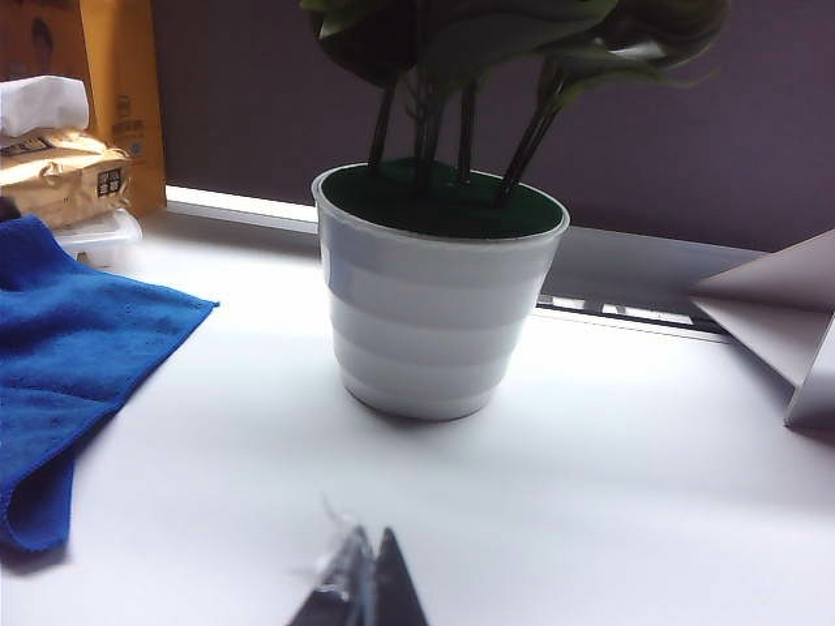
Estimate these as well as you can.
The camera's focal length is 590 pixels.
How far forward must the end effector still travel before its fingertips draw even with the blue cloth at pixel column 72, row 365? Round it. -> ~26 centimetres
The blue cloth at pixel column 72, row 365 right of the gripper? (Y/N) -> N
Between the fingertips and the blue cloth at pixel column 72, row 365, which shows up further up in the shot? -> the blue cloth at pixel column 72, row 365
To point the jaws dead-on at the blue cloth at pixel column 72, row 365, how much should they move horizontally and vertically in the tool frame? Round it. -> 23 centimetres to the left, 14 centimetres down
